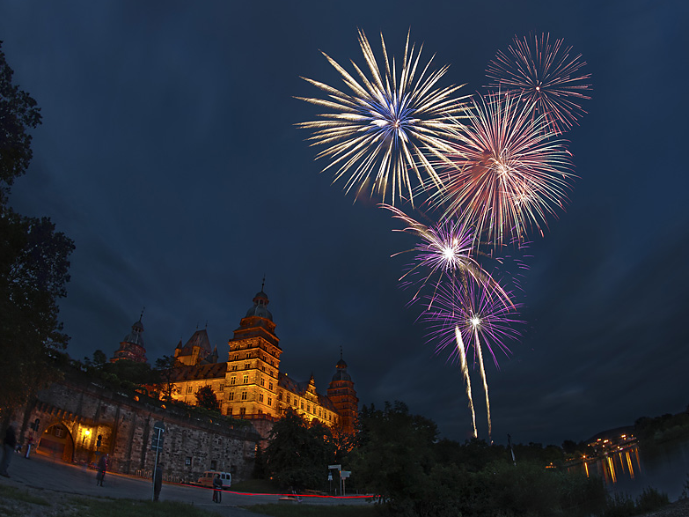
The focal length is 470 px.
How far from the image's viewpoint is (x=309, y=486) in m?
46.7

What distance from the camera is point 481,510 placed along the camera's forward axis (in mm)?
27242

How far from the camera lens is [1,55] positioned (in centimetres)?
2535

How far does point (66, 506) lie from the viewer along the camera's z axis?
12950 mm

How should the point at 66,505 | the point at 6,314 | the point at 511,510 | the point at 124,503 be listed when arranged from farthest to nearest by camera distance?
the point at 511,510 > the point at 6,314 > the point at 124,503 > the point at 66,505

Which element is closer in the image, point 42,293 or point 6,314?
point 6,314

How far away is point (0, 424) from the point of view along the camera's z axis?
29.5 meters

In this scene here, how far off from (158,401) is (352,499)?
73.5 feet

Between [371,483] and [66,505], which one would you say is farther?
[371,483]

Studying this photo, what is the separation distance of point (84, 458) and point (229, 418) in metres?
28.9

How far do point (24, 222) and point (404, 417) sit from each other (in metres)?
24.2

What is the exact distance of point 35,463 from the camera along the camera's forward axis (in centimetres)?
2587

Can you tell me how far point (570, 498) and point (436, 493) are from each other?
1371cm

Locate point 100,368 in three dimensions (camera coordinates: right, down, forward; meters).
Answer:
(-37.16, 16.85, 74.11)

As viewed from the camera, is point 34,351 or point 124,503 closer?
point 124,503

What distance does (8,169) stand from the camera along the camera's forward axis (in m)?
25.2

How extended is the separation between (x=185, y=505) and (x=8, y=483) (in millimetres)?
5457

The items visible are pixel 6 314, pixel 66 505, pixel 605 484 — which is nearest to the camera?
pixel 66 505

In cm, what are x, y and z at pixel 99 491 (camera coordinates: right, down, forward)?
(-1031, 986, 2056)

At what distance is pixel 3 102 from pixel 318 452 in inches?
1623

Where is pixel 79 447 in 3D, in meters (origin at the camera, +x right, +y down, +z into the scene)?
(-20.55, 14.76, 37.86)

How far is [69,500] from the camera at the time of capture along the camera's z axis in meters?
14.0

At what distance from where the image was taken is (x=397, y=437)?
25.6 meters
